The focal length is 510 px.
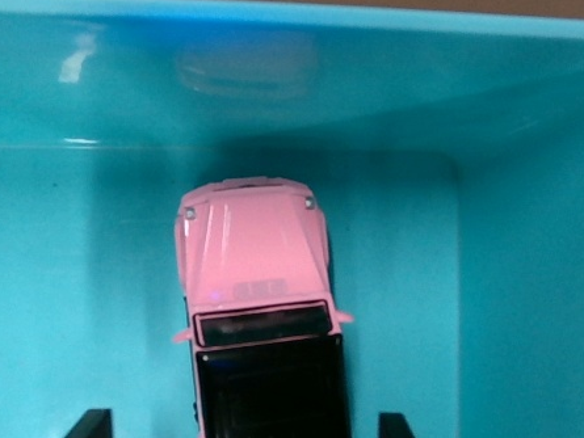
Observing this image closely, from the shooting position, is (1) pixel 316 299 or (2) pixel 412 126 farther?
(2) pixel 412 126

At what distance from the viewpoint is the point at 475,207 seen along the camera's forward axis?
21.1cm

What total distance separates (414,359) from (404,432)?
8.6 cm

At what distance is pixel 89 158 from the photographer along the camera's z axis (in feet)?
0.65

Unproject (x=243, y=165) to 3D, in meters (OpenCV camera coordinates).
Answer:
(-0.020, -0.022, 0.210)

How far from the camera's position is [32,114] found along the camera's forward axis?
0.16 metres

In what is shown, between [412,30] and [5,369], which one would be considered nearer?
[412,30]

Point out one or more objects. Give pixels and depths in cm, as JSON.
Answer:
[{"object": "jeep", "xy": [260, 361], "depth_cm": 15.1}]

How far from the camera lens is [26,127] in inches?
6.93

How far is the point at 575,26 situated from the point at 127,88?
0.388 ft

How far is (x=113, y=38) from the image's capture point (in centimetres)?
11.6

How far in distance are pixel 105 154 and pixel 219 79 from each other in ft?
0.25

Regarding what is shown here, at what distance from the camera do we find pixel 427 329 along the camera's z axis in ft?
0.71

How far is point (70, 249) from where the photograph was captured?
0.20m

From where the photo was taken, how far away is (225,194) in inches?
6.49

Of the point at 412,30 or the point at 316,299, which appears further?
the point at 316,299

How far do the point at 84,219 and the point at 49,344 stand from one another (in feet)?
0.17

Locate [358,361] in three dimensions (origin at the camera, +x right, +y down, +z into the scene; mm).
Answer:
(28, 60, 213)
